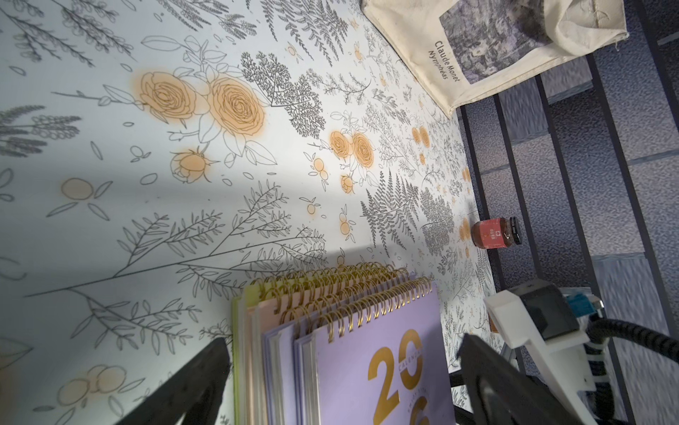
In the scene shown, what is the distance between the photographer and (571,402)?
15.0cm

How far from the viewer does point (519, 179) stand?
2.070 feet

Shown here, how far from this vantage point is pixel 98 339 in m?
0.100

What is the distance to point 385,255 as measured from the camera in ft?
0.896

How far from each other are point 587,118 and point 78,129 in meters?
0.823

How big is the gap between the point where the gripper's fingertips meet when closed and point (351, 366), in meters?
0.045

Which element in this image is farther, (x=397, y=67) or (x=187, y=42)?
(x=397, y=67)

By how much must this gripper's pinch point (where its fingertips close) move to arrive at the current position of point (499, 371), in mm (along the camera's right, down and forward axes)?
(47, -5, -24)

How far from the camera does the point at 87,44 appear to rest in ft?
0.381

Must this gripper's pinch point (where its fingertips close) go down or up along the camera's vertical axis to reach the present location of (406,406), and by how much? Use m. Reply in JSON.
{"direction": "down", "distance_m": 0.073}

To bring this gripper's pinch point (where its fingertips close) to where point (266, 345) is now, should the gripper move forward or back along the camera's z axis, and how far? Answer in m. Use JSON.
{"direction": "forward", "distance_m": 0.025}

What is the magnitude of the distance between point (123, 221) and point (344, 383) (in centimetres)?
13.2

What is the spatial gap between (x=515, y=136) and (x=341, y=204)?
0.639 meters

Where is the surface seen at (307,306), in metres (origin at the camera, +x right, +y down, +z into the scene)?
(-0.021, 0.052, 0.140)

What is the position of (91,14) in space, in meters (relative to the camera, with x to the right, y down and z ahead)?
(-0.127, -0.092, 0.120)

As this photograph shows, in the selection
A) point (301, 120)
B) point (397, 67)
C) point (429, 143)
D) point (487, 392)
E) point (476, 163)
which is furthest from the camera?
point (476, 163)

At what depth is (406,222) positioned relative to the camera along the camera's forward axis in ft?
1.074

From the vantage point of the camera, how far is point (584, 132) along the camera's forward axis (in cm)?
54.8

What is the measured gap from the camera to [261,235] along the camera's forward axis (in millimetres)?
165

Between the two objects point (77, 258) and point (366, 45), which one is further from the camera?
point (366, 45)

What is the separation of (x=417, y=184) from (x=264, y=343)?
0.317 meters

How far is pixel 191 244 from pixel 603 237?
774 millimetres

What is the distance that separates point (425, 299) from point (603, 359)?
0.118 meters

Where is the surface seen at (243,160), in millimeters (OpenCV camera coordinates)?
(-69, -33, 165)

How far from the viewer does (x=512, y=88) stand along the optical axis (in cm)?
64.2

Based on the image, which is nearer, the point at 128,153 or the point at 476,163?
the point at 128,153

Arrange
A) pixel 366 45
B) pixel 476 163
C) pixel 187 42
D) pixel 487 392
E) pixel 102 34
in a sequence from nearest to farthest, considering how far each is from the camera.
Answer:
pixel 487 392 → pixel 102 34 → pixel 187 42 → pixel 366 45 → pixel 476 163
